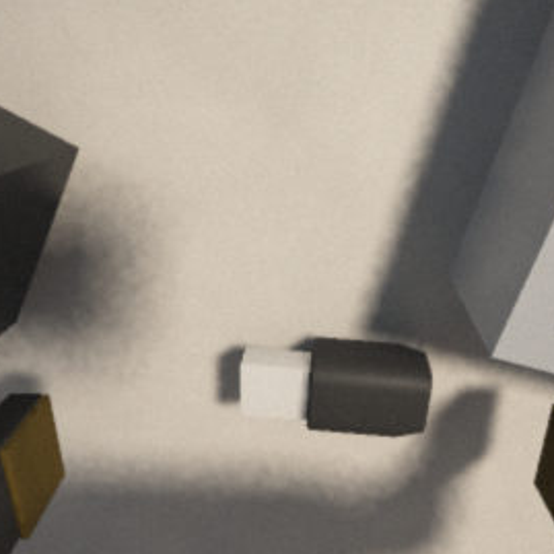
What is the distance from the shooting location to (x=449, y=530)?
0.15 m

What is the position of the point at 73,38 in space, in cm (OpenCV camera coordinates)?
(-4.0, -4.7, 11.5)

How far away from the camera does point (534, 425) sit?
13.5 cm

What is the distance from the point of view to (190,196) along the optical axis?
12.3 cm

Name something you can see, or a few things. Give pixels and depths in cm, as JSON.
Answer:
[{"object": "plug", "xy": [340, 386], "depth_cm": 11.6}]

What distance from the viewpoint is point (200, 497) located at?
0.15 metres

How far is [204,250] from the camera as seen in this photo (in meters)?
0.13

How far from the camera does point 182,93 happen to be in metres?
0.12

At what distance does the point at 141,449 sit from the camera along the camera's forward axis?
14.9cm

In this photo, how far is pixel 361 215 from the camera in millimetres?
121

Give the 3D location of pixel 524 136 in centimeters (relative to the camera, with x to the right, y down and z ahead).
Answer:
(4.5, -2.5, 10.1)
